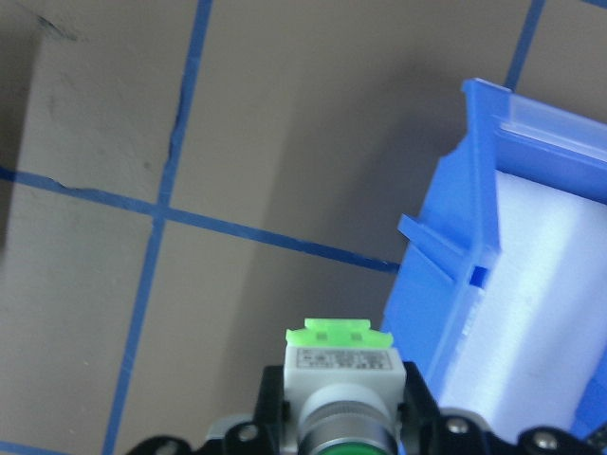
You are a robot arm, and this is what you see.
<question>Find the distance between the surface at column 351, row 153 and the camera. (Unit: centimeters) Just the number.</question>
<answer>33.9</answer>
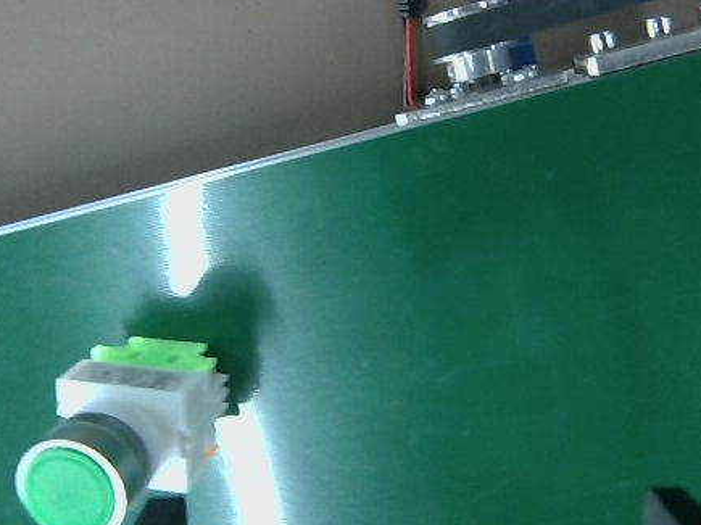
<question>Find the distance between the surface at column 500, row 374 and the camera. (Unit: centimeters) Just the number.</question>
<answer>22.0</answer>
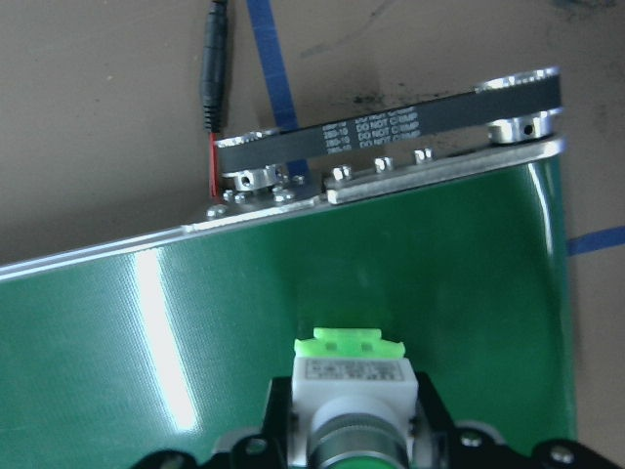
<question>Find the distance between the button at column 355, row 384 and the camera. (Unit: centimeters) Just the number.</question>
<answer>13.4</answer>
